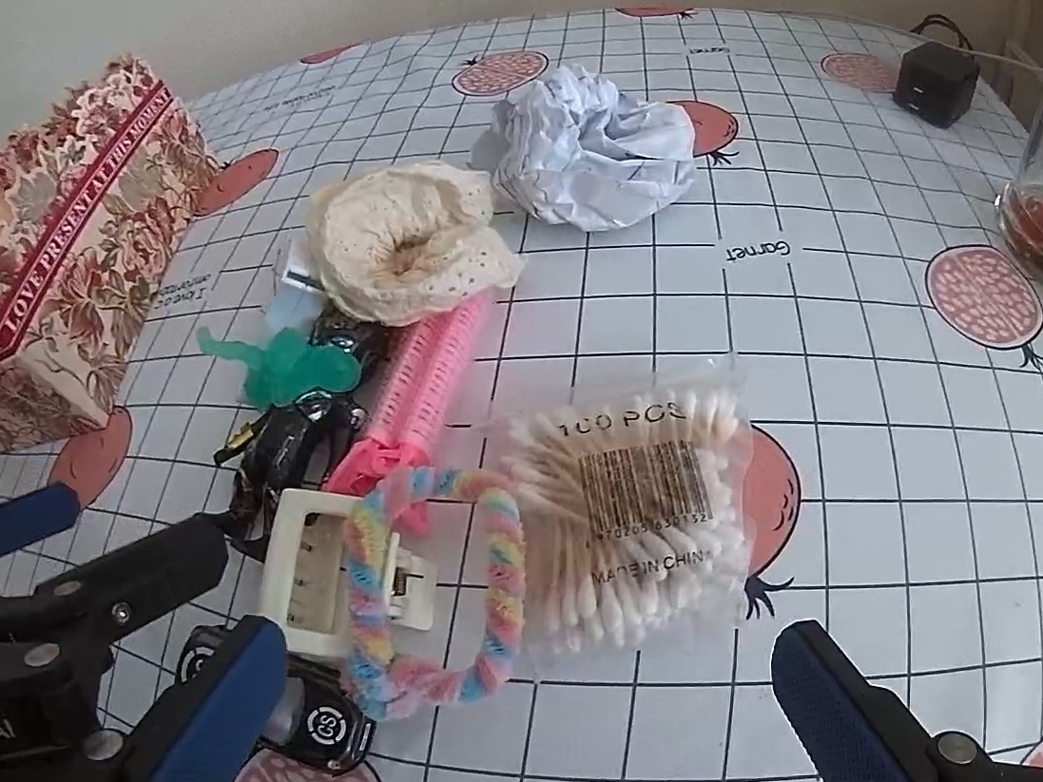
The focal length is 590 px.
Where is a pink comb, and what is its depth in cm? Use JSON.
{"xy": [432, 356], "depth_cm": 20.2}
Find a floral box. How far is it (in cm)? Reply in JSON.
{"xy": [94, 244], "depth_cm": 23.9}
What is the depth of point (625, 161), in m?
0.209
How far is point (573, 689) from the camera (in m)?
0.163
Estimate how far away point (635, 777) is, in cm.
14.7
